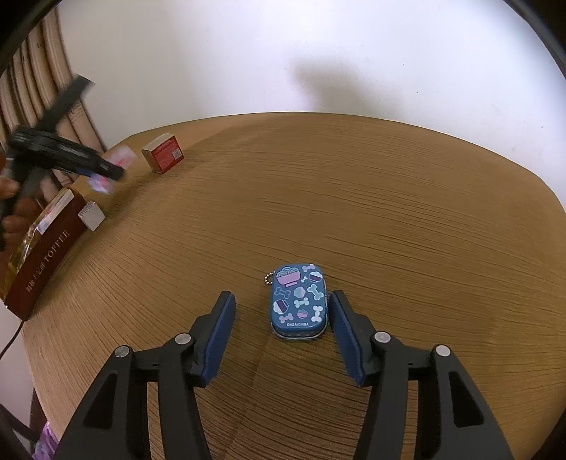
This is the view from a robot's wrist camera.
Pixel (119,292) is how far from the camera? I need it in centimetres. 15.5 cm or so.
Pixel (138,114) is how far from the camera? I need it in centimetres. 48.1 cm or so.
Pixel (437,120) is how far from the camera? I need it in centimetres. 24.0 cm or so.
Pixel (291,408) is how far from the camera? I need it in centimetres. 9.3 cm or so.
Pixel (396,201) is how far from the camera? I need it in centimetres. 17.5 cm or so.
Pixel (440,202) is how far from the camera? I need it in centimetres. 16.6 cm or so.
